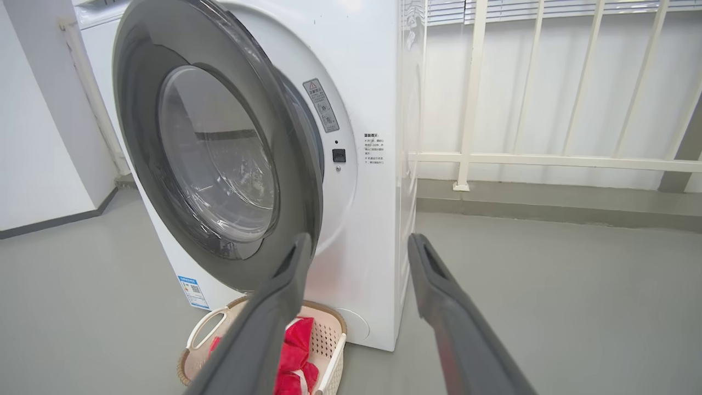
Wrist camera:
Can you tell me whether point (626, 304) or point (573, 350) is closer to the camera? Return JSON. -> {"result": "point (573, 350)"}
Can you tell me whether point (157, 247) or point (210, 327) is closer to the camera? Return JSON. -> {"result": "point (210, 327)"}
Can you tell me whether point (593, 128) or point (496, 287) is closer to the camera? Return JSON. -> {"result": "point (496, 287)"}
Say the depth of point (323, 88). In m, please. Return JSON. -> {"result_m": 0.411}
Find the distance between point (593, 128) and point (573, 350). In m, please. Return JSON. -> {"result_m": 0.940}
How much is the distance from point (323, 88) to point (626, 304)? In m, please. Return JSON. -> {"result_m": 0.926}
